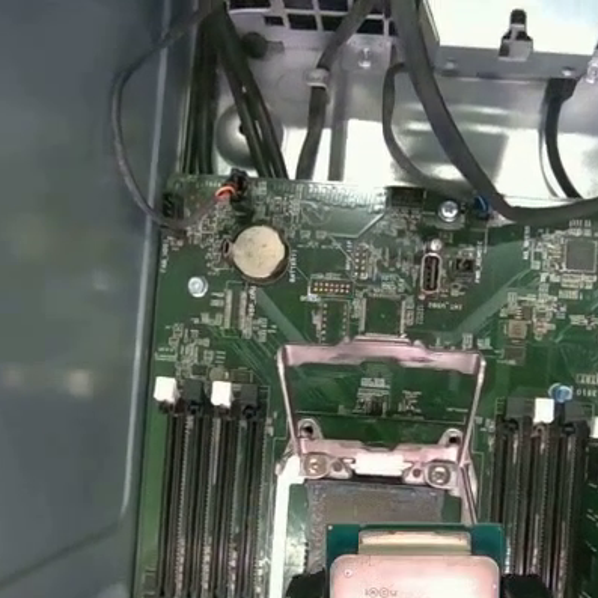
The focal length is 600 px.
Prompt: Along the camera's left-right direction, which way would the socket have to move to get closer to the round coin battery seen at (256, 253): left or right?
Response: left

Prompt: Which of the round coin battery seen at (256, 253) or the socket would a wiper moving downward from the image's top border reach sooner?
Response: the round coin battery

Prompt: If a scanner read this picture from top to bottom, which of the socket or the round coin battery seen at (256, 253) would get scanned first?
Response: the round coin battery

Prompt: If a push sent the socket sliding toward the round coin battery seen at (256, 253), which direction would it head from the camera's viewpoint, left or right?
Response: left

